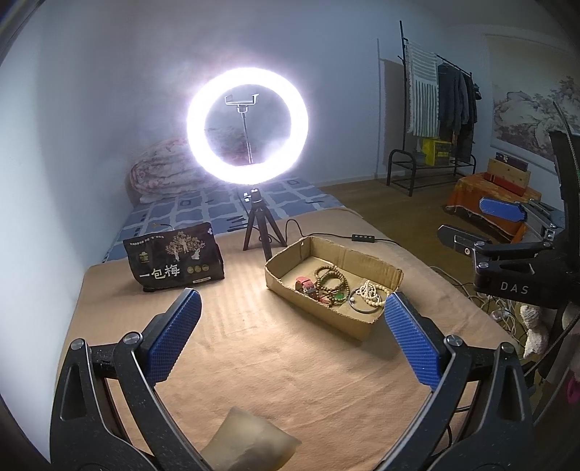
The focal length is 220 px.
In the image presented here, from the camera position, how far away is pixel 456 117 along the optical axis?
1553mm

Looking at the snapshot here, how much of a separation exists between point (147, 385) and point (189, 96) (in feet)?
5.560

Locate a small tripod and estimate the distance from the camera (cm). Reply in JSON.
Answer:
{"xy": [261, 228], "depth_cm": 54.0}

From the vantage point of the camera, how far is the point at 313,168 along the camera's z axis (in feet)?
6.421

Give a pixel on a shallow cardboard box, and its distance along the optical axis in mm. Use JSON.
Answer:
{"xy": [377, 262], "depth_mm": 463}

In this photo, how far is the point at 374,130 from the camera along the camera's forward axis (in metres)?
1.976

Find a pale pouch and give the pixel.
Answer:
(250,442)

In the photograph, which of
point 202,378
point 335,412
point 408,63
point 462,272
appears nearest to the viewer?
point 335,412

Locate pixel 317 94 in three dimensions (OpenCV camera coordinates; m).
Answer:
(0.220, -1.128, 1.623)

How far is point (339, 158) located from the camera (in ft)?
6.553

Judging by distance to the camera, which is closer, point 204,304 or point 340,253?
point 204,304

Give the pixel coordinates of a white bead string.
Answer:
(369, 291)

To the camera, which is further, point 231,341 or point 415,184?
point 415,184

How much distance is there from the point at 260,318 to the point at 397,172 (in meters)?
2.393

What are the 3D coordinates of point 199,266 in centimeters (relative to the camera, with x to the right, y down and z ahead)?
(-21.6, 8.9, 49.1)

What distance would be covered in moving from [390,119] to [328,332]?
229.8cm

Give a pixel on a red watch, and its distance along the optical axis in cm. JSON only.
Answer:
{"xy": [304, 284], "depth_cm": 41.2}

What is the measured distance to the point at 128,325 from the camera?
0.369m

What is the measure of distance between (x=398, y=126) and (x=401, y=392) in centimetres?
246.5

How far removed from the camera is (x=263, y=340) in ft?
1.217

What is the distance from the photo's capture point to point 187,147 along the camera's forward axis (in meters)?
1.046

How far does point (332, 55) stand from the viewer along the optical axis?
148.0 centimetres

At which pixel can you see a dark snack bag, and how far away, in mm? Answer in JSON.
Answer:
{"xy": [174, 259], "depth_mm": 475}
